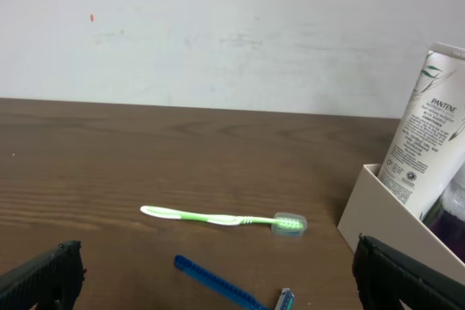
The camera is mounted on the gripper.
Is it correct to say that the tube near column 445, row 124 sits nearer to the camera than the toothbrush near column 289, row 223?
Yes
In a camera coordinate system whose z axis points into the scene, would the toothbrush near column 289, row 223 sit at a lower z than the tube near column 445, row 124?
No
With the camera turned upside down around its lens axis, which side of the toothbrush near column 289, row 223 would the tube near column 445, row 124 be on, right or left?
Left
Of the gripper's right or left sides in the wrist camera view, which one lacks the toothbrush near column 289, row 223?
Left
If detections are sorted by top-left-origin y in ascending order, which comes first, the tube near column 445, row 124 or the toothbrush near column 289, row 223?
The tube
